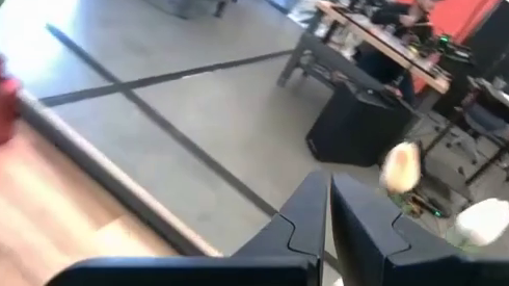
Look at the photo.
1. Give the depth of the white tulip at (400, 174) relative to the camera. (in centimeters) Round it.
Roughly 33cm
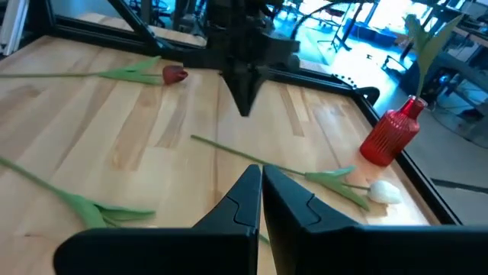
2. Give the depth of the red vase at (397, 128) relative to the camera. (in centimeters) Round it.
Roughly 40cm
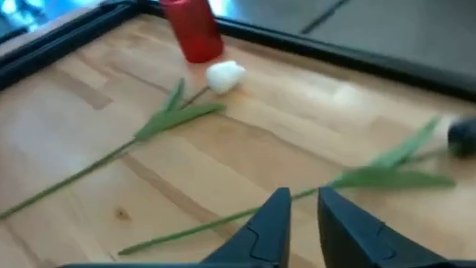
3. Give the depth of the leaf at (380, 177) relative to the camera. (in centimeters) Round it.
Roughly 24cm
